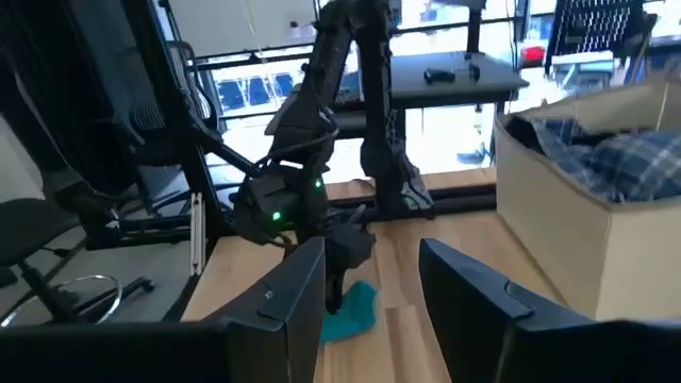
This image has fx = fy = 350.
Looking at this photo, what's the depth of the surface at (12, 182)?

213.7 cm.

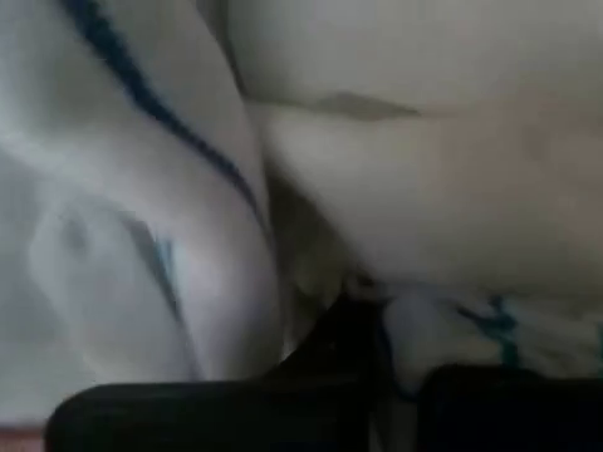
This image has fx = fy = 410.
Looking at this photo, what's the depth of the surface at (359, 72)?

11.3 cm.

